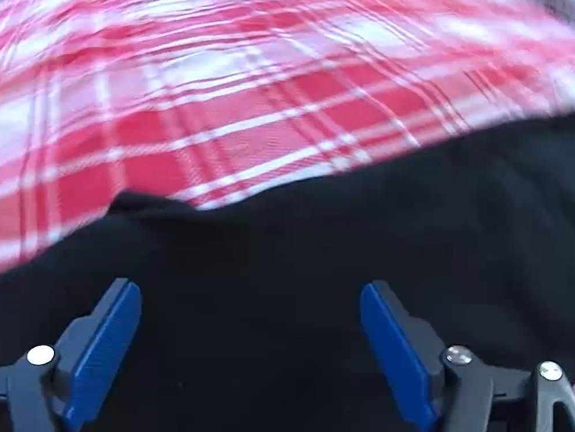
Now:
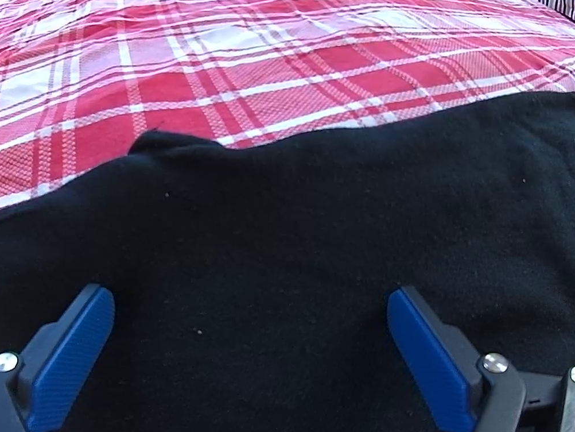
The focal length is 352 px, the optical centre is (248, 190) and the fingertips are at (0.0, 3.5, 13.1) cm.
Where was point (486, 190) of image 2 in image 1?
[455, 234]
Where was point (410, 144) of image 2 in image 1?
[378, 193]
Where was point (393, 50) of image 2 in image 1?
[371, 73]
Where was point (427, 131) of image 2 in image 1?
[397, 177]
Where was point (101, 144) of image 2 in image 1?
[81, 194]
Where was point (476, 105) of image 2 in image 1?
[450, 142]
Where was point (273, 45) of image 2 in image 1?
[249, 72]
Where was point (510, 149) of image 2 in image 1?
[483, 186]
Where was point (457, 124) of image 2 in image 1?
[429, 166]
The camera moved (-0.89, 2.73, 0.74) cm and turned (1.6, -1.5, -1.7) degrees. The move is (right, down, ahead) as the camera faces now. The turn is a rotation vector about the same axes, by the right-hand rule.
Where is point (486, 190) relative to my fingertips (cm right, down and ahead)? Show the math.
In image 1: (455, 234)
Lens distortion: too large to triangulate
Depth by eye ≈ 12.8 cm
Right of the camera ≈ 10.4 cm
Down from the camera ≈ 0.0 cm
Offset = (right, down, depth) − fingertips = (10.4, 0.0, 12.8) − (0.0, 3.5, 13.1) = (10.4, -3.5, -0.3) cm
Between the fingers? no
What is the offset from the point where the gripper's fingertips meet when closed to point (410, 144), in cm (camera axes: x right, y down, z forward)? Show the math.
In image 1: (378, 193)
Lens distortion: significant, but it mostly cancels in the depth
Corrected for the turn = (378, 193) rotated by (-1.6, 1.5, 1.7) degrees = (388, 207)
Disparity in y = 207 − 144 = 63 px
Pixels from centre = 207 − 190 = 17 px
Depth = (focal length × move down − pixels from centre × move ahead) / disparity = (352 × 2.73 − 17 × 0.74) / 63 = (960.96 − 12.58) / 63 = 948.38 / 63 = 15.1 cm
Right of the camera ≈ 7.5 cm
Down from the camera ≈ -2.1 cm
Offset = (right, down, depth) − fingertips = (7.5, -2.1, 15.1) − (0.0, 3.5, 13.1) = (7.5, -5.6, 2.0) cm
Between the fingers? no
